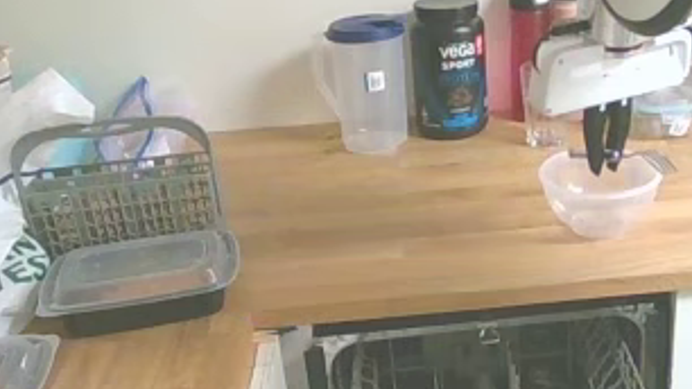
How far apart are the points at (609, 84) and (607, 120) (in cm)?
5.0
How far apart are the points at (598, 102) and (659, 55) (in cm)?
9.0
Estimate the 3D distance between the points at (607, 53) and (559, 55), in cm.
6.1
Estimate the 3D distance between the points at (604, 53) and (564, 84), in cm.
5.7
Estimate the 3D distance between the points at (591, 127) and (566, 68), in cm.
10.8
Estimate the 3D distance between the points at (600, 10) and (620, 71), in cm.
8.5
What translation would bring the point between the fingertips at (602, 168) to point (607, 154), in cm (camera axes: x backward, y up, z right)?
1.0, 1.6, 0.4
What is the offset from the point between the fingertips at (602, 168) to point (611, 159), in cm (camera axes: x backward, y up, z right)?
1.5, 1.1, 0.8
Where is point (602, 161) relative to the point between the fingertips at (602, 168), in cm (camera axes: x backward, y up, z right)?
2.0, 0.8, -0.4
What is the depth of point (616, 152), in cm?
104.4
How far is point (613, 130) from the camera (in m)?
1.027
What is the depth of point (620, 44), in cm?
93.6
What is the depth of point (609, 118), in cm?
101.4
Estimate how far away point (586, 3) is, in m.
0.936
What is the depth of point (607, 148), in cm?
103.3
